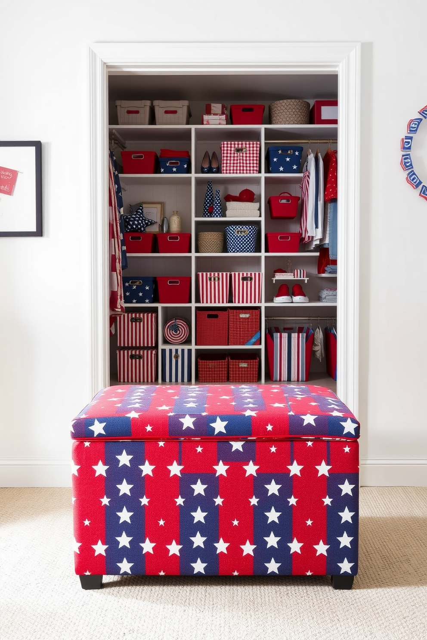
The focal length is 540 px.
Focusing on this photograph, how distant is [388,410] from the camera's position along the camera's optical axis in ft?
8.87

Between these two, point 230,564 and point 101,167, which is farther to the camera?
point 101,167

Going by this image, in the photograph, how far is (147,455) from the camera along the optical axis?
5.51 feet

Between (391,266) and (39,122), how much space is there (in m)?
1.86

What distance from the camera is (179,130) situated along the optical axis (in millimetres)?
4012

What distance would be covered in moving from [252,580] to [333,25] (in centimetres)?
246

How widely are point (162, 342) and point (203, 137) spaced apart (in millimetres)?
1634

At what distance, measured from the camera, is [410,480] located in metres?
2.70

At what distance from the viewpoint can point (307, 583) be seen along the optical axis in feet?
5.91

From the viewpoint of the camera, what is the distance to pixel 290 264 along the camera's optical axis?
444cm

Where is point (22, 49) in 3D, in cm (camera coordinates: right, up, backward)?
(-92, 130, -259)

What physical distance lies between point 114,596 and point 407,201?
215 centimetres

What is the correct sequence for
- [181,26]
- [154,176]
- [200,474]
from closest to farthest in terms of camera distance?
1. [200,474]
2. [181,26]
3. [154,176]

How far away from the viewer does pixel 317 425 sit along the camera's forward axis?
1673mm

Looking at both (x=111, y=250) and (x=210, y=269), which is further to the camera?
(x=210, y=269)

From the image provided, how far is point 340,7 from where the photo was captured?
2.58 metres

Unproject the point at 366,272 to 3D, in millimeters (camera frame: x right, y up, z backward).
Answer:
(758, 234, -2668)

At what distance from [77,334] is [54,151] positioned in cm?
91

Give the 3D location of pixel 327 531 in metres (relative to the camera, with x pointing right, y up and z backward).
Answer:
(0.36, -0.66, -1.68)

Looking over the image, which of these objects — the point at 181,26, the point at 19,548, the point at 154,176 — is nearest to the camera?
the point at 19,548

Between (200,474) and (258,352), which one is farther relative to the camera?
(258,352)

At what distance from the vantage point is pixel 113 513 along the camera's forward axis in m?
1.68

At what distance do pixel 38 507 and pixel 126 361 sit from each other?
1.79 metres
